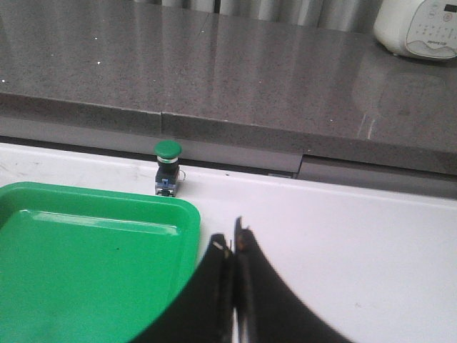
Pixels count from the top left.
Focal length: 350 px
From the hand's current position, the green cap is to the left.
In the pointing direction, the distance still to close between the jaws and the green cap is thirty-six centimetres.
